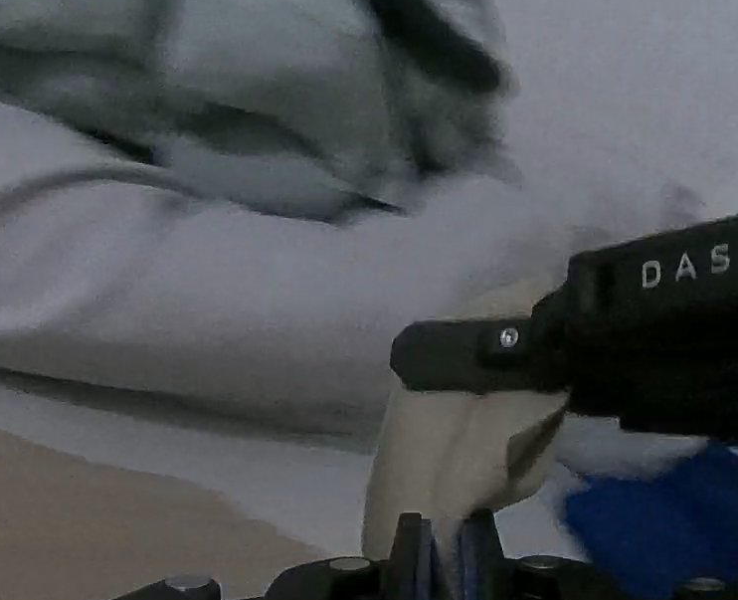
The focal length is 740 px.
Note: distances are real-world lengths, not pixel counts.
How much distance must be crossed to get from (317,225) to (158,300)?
0.507ft

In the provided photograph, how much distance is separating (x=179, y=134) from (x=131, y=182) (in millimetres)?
96

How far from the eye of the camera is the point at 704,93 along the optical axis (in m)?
1.274

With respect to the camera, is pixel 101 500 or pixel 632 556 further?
pixel 632 556

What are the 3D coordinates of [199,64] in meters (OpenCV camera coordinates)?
(-0.131, -0.179, 0.528)

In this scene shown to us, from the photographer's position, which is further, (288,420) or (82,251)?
(288,420)

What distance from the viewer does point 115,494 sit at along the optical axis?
420 millimetres

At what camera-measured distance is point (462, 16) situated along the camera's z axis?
58.7 centimetres

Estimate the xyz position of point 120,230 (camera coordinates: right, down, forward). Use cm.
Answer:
(-16.9, -4.8, 47.7)

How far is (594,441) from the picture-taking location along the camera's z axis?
83.2 cm

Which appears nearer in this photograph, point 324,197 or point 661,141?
point 324,197

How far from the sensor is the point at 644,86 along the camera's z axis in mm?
1228

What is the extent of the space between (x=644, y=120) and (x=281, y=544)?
1088 millimetres

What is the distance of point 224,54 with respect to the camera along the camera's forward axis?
1.715 feet

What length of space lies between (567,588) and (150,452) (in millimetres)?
432

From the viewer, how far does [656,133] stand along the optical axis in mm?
1277

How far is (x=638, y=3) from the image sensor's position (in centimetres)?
115.2

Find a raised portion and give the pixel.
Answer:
[461,463]
